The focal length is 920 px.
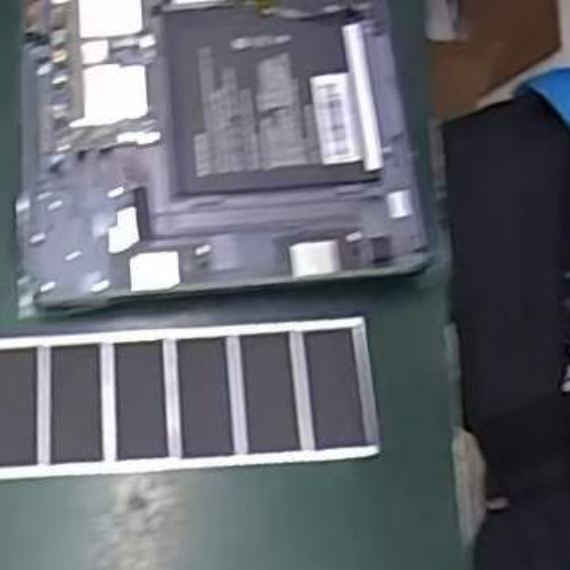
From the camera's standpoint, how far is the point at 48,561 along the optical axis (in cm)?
37.2

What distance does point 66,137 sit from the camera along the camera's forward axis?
404 millimetres

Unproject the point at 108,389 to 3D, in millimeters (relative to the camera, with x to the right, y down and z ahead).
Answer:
(-75, 44, 390)

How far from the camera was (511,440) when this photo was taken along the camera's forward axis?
0.580m

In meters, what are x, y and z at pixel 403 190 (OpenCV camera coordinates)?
(0.051, -0.041, 0.406)

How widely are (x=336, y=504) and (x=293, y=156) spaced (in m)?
0.146

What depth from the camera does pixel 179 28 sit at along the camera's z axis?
0.422m

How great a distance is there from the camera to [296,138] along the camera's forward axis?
1.340ft

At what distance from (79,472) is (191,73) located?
182 millimetres

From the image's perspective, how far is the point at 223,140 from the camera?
1.334 feet

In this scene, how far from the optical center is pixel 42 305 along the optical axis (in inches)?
15.04

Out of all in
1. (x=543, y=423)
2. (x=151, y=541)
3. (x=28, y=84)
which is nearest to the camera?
(x=151, y=541)

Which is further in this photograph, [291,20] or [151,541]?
[291,20]

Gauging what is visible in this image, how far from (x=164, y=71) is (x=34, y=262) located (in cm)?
10.7

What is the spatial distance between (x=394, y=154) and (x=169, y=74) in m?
0.108

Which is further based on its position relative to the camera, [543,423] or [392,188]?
[543,423]

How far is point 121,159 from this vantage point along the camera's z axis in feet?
1.322

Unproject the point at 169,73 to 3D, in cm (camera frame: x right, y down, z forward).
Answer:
(-5.3, -9.7, 41.6)

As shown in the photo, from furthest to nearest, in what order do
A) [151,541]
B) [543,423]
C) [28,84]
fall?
[543,423], [28,84], [151,541]

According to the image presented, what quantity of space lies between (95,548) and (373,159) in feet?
0.654

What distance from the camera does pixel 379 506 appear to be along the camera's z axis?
0.382m

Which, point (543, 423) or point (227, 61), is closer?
point (227, 61)

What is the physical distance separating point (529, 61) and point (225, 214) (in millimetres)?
691
